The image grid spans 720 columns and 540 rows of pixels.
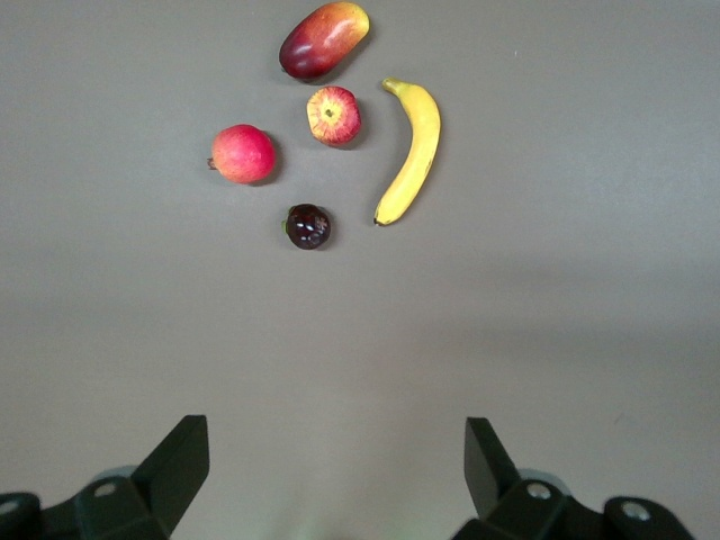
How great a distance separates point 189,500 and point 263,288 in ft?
1.68

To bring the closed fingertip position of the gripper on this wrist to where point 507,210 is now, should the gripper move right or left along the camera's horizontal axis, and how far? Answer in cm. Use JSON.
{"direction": "right", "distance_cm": 20.7}

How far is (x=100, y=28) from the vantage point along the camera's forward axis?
1.961 feet

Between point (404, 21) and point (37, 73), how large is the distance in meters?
0.52

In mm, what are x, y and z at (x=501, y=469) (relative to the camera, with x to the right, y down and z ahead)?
(37, 53, 117)

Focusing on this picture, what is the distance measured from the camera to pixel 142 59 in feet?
1.97

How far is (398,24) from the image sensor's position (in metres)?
0.57

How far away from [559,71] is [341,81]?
0.28 m

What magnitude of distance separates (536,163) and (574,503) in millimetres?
547

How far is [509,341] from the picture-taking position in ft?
2.04

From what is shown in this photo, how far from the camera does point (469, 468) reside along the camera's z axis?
0.467 ft

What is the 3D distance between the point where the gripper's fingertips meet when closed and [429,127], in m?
0.47

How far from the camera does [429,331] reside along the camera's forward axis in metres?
0.63

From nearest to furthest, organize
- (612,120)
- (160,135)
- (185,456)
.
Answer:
1. (185,456)
2. (612,120)
3. (160,135)

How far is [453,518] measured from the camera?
0.67m

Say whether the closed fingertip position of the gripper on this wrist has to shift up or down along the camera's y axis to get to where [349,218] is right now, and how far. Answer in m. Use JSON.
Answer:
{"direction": "up", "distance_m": 0.141}

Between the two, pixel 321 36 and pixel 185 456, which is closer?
pixel 185 456

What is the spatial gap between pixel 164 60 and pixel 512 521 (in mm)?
687

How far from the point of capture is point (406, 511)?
0.68 m

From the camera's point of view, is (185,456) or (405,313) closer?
(185,456)

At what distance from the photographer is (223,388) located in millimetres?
667

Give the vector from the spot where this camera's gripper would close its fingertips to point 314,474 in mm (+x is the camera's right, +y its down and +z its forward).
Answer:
(-66, 249, 514)

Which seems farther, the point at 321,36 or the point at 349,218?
the point at 349,218

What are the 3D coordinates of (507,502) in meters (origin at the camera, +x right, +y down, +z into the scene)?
(0.034, 0.054, 0.103)

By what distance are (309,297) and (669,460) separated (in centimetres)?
57.5

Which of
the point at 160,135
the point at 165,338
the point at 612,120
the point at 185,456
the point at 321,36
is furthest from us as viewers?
the point at 165,338

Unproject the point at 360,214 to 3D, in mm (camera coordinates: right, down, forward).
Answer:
(-4, -85, 610)
